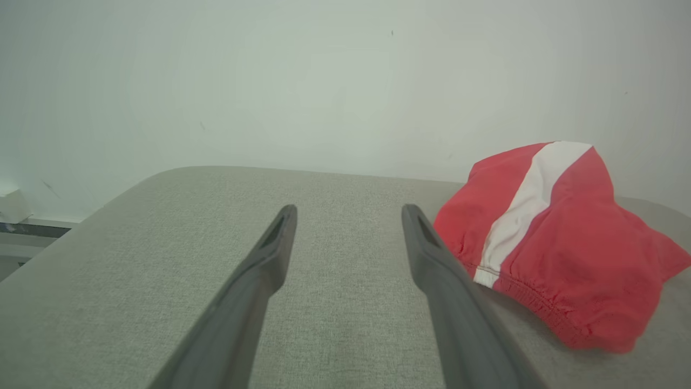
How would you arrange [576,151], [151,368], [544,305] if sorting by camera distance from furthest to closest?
1. [576,151]
2. [544,305]
3. [151,368]

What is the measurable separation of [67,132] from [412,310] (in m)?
0.882

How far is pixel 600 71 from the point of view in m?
0.565

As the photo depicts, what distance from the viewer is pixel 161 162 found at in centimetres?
64.9

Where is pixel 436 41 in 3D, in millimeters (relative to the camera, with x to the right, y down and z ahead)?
(184, -342, 537)

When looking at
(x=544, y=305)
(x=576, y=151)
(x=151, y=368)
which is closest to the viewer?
(x=151, y=368)

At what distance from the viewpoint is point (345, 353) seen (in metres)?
0.198

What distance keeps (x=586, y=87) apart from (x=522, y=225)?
0.587 metres

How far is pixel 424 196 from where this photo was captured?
1.364ft

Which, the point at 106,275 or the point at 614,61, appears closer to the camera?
the point at 106,275

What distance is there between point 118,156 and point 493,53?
0.917 meters

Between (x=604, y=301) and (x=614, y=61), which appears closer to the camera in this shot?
(x=604, y=301)

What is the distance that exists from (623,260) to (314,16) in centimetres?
59.8

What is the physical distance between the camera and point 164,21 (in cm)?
51.1

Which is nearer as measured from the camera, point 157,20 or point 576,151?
point 576,151

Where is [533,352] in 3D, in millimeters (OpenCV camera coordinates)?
(151, 119, 208)

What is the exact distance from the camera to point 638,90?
0.582 m

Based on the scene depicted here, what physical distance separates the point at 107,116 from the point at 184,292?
0.629 meters

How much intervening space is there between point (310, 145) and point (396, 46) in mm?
282

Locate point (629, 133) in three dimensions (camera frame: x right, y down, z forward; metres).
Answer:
(0.711, -0.185, 0.628)

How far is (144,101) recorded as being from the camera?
0.581 meters

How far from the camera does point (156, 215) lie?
13.07 inches

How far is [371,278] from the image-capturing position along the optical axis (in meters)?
0.256
